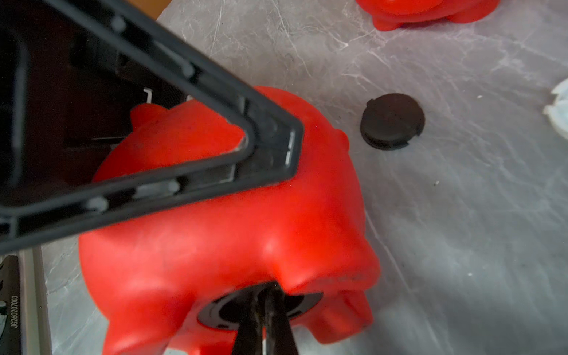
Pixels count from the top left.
Which one is farther, camera-wise: pixel (x=477, y=188) or pixel (x=126, y=237)? Reply in plain English. Answer: The more distant is pixel (x=477, y=188).
depth from camera for pixel (x=450, y=105)
Round it. Reply in plain English. Answer: 15 centimeters from the camera.
Which is more close to camera, pixel (x=249, y=157) or pixel (x=423, y=65)? Reply in plain English. Answer: Pixel (x=249, y=157) is the nearer one.
Compute the depth of pixel (x=410, y=51) in camera coordinates. Round it. Reply in plain English. Answer: I'd say 17 centimeters.
Quick one: depth of pixel (x=181, y=134)? Round it. Reply in plain English. Answer: Roughly 7 centimeters.
how far is it pixel (x=477, y=188) to pixel (x=126, y=237)
Round it. Reply in plain English. Answer: The distance is about 15 centimeters.
Length of the straight line joining pixel (x=450, y=105) and pixel (x=410, y=51)? Round it. Reply in plain English. Answer: Just about 5 centimeters.
